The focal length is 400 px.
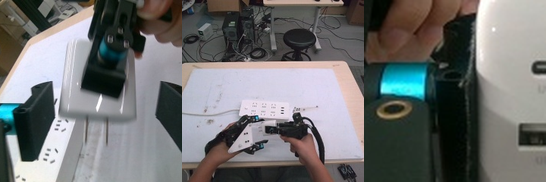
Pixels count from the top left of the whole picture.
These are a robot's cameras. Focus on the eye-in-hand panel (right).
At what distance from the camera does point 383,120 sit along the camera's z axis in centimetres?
7.5

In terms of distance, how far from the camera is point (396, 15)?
0.183 m

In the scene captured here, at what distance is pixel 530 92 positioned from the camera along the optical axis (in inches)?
3.56

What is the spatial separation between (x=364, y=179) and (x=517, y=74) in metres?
0.043

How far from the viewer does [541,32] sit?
0.285ft

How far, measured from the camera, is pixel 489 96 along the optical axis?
9.2 cm

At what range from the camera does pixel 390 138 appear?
0.229 ft

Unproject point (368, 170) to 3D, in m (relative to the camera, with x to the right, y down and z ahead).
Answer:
(-0.013, 0.012, 0.063)

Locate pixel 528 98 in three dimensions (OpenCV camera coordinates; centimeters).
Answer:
(1.7, 0.2, 9.1)

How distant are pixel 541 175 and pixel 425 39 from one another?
0.119 metres

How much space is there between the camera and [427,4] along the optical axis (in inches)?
7.27

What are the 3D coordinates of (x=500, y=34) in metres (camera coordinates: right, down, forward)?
(0.010, -0.013, 0.088)

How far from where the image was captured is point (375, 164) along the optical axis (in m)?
0.064

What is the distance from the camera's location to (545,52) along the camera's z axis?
0.288ft
